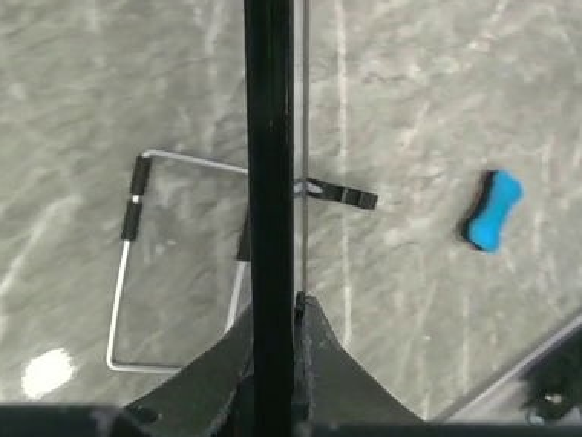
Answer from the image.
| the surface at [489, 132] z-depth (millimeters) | 542 |
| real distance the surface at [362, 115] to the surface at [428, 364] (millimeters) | 227 |
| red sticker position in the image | not visible |
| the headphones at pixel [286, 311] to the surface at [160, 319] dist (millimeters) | no headphones in view |
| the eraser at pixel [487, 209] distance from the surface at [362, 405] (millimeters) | 471 |
